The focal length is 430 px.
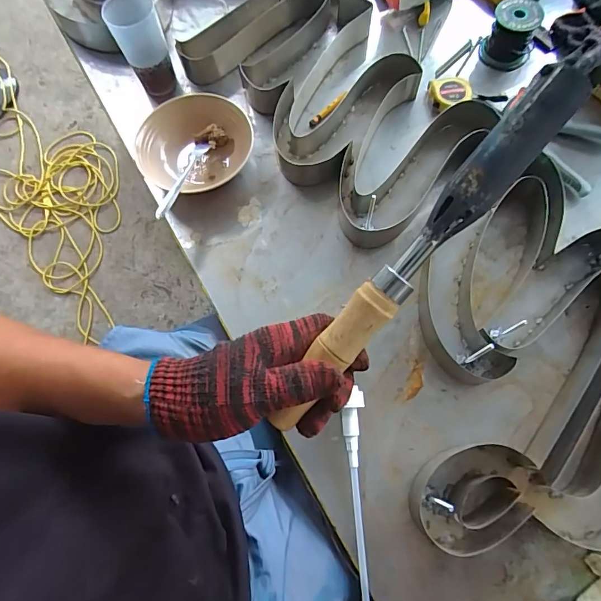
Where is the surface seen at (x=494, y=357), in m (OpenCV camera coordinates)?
(0.239, 0.070, 0.535)

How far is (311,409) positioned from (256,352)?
5.9cm

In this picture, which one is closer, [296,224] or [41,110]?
[296,224]

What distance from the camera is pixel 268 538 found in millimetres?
454

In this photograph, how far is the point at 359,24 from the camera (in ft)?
2.229

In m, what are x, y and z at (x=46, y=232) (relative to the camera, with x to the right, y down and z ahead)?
(-0.874, -0.233, 1.471)

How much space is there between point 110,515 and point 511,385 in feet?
1.474

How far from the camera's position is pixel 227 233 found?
0.615 metres

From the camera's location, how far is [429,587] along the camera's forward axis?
1.561 feet

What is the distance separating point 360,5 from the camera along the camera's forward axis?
0.713 metres

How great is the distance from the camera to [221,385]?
283mm

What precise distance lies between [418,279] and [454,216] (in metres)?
0.301

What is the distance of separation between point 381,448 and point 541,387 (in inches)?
8.19

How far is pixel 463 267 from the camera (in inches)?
22.75

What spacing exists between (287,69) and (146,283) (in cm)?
92.8

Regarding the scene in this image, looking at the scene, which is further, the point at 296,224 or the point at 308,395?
the point at 296,224

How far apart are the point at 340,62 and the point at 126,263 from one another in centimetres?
100.8

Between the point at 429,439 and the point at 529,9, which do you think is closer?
the point at 429,439

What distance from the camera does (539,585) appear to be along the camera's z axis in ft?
1.536

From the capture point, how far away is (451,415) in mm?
524

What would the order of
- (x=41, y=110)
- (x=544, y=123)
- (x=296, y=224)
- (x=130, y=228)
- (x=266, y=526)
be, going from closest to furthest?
(x=544, y=123) → (x=266, y=526) → (x=296, y=224) → (x=130, y=228) → (x=41, y=110)

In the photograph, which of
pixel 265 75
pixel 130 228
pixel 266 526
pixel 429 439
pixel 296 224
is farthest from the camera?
pixel 130 228

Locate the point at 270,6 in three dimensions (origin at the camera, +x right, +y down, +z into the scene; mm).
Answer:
(-51, -496, 702)
